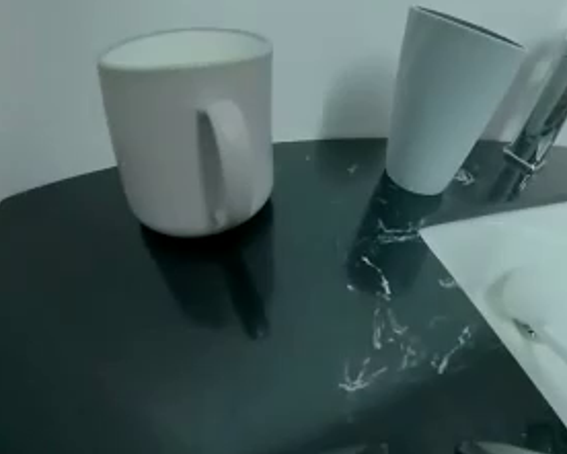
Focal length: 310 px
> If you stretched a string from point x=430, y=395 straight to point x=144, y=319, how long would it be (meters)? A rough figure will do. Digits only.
0.16
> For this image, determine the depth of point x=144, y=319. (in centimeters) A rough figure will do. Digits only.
18
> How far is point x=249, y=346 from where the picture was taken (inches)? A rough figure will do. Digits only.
6
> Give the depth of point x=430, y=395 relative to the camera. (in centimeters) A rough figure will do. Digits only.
13
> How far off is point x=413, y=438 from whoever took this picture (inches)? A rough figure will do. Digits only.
5
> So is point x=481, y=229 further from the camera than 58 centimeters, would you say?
No
